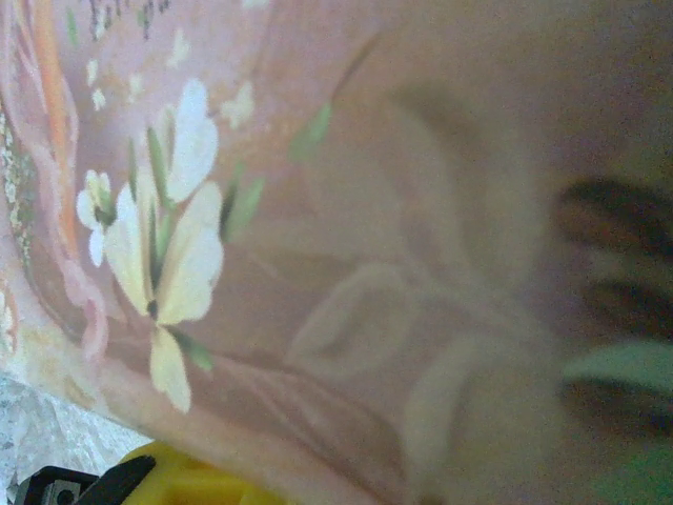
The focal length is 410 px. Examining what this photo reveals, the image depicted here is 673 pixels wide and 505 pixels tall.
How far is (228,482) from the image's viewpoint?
0.060 m

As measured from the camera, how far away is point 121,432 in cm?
26.5

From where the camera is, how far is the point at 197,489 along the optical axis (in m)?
0.059

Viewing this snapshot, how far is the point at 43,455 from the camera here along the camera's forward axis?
0.392m

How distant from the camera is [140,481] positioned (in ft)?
0.190

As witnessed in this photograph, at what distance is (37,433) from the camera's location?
403 mm

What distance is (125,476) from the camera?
0.058 metres

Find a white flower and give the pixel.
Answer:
[194,258]
